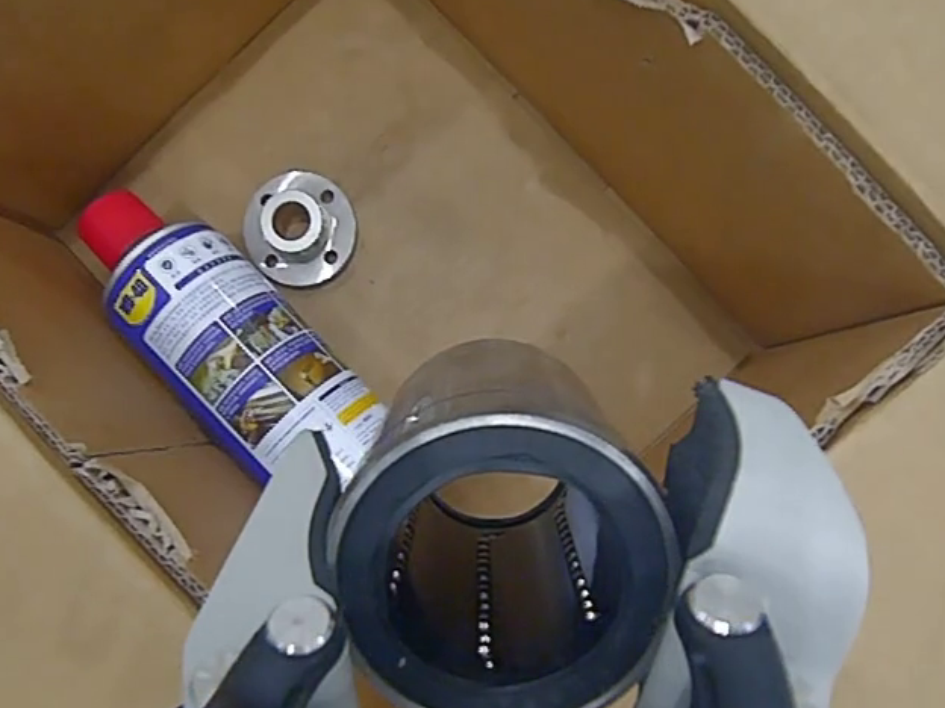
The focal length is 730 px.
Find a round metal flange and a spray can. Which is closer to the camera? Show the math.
Round metal flange: pixel (297, 229), depth ≈ 35.9 cm
Spray can: pixel (190, 301), depth ≈ 30.4 cm
Comparison: 30.4 < 35.9
Closer to the camera: spray can
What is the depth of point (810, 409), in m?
0.227
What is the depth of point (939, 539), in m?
0.206
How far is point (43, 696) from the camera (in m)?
0.216
